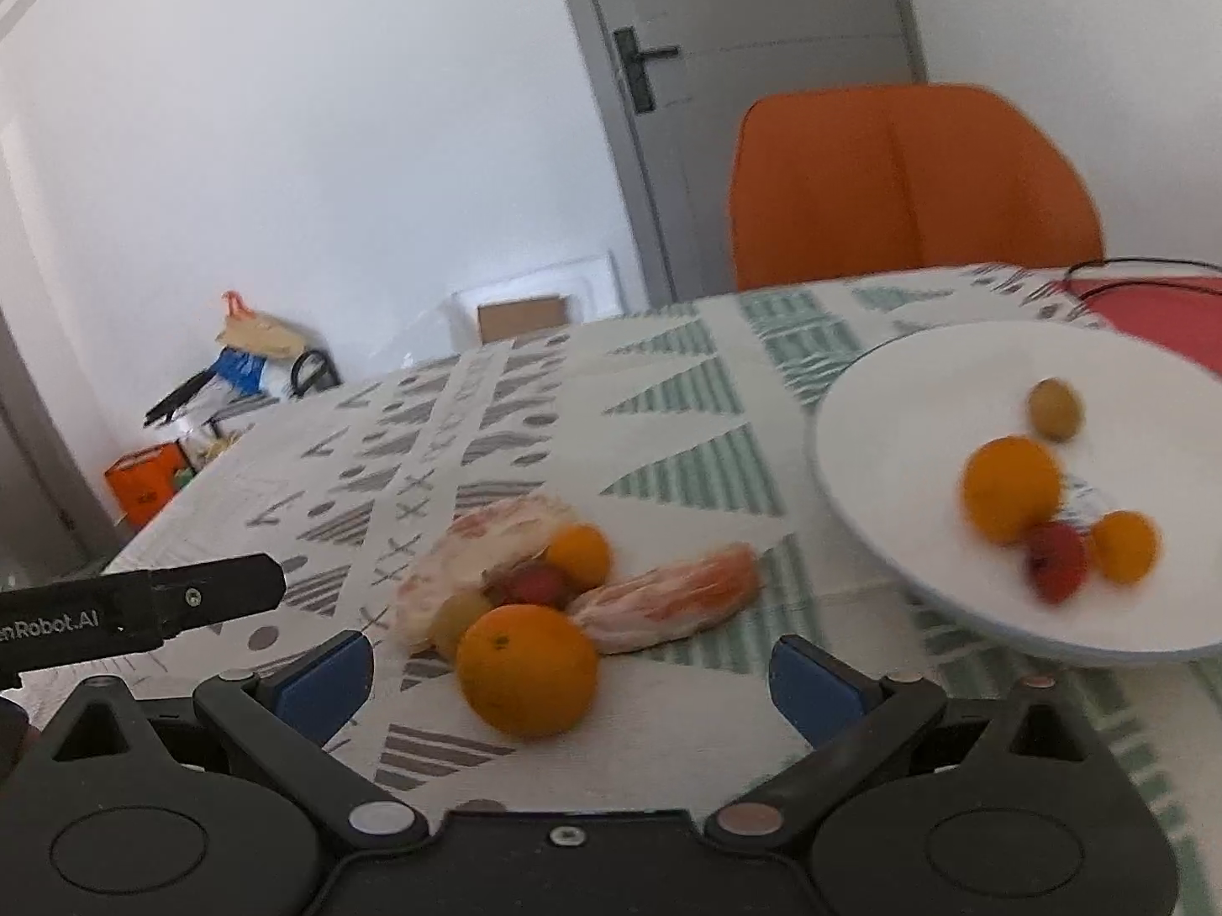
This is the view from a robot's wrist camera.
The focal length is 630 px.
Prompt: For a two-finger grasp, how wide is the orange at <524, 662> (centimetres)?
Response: roughly 4.1 centimetres

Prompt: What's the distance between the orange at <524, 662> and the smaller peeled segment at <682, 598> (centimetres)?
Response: roughly 5.5 centimetres

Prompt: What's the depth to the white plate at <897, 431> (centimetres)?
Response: roughly 22.6 centimetres

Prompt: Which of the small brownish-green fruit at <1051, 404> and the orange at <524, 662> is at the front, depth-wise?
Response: the orange

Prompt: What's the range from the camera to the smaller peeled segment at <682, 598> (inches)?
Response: roughly 7.6 inches

